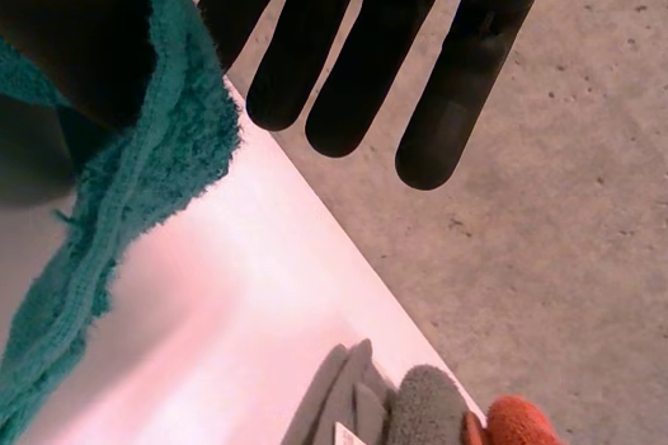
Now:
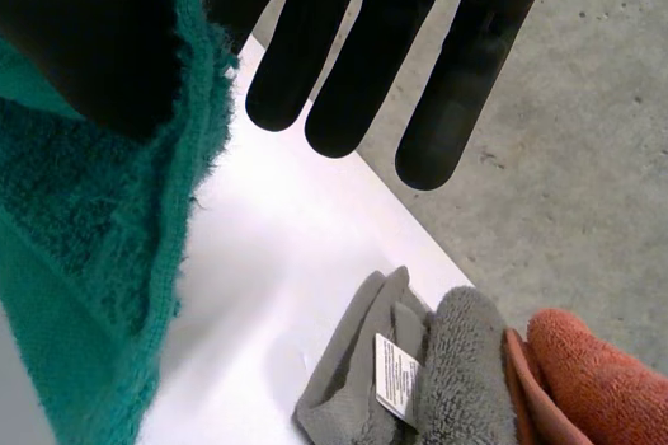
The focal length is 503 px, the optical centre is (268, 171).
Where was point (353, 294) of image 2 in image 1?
[315, 371]
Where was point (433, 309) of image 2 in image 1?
[395, 388]
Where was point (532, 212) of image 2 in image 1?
[496, 282]
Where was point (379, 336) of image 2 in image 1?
[339, 425]
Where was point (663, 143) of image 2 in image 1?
[622, 223]
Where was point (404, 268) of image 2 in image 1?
[368, 341]
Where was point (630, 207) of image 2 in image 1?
[589, 284]
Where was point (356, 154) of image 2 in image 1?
[326, 210]
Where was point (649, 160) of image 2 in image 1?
[608, 240]
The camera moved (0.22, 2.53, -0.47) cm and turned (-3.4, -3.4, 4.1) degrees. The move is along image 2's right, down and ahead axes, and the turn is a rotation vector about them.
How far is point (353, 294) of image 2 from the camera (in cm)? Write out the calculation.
In image 1: (315, 371)
Lens distortion: small
With the camera's turn undone = (315, 371) rotated by (3.4, 3.4, -4.1) degrees = (357, 334)
Shift in y = 334 - 294 = 40 px
Pixels from centre = 334 - 171 = 163 px
Depth = (focal length * move down - pixels from centre * move ahead) / shift = (503 * 2.53 - 163 * (-0.47)) / 40 = (1272.59 - (-76.61)) / 40 = 1349.2 / 40 = 33.7 cm
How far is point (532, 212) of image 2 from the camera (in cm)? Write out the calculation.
In image 1: (496, 282)
Lens distortion: small
With the camera's turn undone = (496, 282) rotated by (3.4, 3.4, -4.1) degrees = (537, 236)
Shift in y = 236 - 212 = 24 px
Pixels from centre = 236 - 171 = 65 px
Depth = (focal length * move down - pixels from centre * move ahead) / shift = (503 * 2.53 - 65 * (-0.47)) / 24 = (1272.59 - (-30.55)) / 24 = 1303.14 / 24 = 54.3 cm
